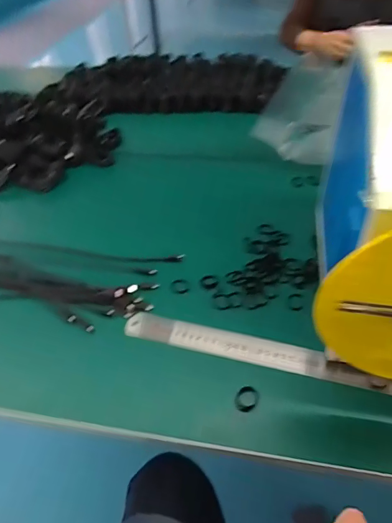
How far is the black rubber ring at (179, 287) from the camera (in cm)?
56.1
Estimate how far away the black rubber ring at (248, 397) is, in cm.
42.9
